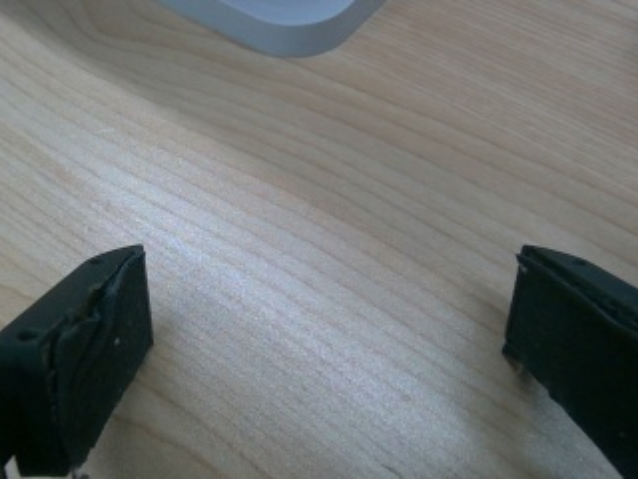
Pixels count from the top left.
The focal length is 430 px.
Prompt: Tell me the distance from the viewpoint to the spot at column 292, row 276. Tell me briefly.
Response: Around 10.6 centimeters.

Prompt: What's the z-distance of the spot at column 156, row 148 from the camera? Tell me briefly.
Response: Looks like 12.3 centimeters.

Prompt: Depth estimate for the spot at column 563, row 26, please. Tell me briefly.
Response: The spot at column 563, row 26 sits about 15.7 centimeters away.

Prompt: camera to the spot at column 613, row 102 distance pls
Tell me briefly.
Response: I'd estimate 14.0 centimeters.

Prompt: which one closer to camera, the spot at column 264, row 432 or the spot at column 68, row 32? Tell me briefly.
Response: It looks like the spot at column 264, row 432 is nearer.

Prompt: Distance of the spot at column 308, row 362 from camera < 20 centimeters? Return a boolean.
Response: true

